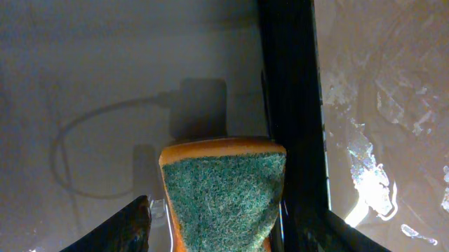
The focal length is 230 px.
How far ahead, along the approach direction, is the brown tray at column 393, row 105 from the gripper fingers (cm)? 4.8 cm.
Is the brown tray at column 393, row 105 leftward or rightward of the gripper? Right.
